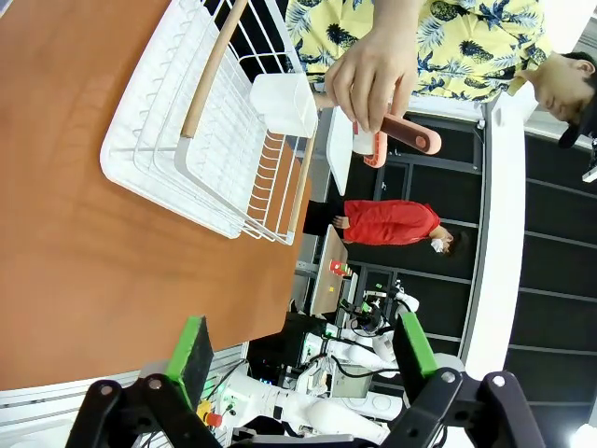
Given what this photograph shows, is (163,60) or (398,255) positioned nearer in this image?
(163,60)

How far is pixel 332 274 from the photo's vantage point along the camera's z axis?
8.197ft

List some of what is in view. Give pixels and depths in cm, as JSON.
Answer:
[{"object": "rack", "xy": [187, 141], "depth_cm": 30.6}]

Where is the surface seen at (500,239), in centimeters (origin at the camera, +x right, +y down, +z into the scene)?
(299.4, 15.1, 439.2)

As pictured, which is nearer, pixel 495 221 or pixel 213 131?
pixel 213 131

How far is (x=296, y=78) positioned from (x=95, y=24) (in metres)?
0.372

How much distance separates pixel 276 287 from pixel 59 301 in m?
0.802

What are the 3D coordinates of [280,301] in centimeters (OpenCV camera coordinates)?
(-6.1, 24.8, 115.0)

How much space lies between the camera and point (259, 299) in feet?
3.112

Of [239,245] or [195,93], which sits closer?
[195,93]

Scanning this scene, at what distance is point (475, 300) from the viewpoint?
4.376 m

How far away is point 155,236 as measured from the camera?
1.575 ft

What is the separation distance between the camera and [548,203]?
438.1 centimetres

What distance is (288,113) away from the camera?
61.6 cm

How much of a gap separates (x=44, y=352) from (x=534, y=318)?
18.220 feet

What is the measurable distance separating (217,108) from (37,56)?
37.5 cm

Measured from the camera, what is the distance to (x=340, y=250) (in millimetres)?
2619

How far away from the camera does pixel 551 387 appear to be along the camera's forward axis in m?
3.716
